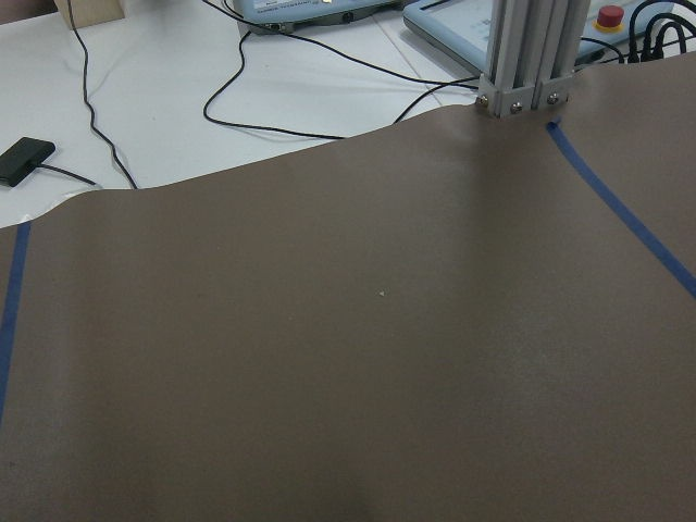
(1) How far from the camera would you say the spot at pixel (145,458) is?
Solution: approximately 0.256 meters
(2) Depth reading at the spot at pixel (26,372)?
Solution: approximately 0.293 meters
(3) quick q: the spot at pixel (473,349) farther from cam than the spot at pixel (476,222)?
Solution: no
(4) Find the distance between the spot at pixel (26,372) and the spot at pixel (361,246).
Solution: approximately 0.213 meters
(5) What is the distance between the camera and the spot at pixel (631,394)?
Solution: approximately 0.255 meters
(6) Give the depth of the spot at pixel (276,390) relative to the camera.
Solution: approximately 0.273 meters
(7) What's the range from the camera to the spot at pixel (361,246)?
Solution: approximately 0.332 meters
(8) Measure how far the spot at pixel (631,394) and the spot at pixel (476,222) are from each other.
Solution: approximately 0.137 meters
